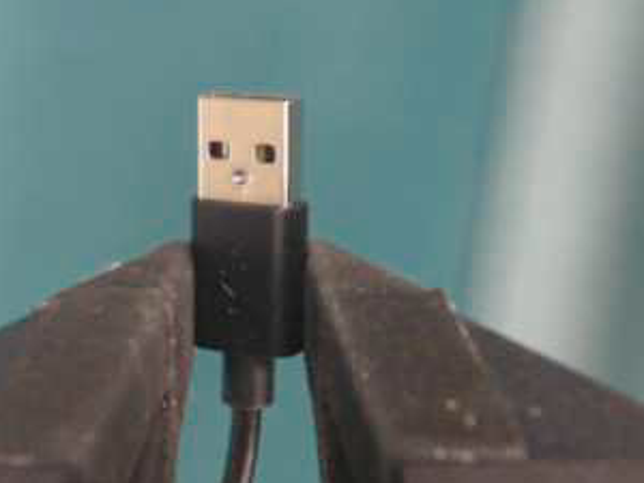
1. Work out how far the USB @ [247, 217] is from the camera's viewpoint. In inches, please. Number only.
6.3
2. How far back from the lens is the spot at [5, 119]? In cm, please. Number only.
36.6
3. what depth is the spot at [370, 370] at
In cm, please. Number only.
11.1
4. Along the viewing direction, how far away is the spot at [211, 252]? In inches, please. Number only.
6.3
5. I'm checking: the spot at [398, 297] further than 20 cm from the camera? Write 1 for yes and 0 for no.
0
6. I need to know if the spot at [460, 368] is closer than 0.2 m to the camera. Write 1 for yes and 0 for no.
1
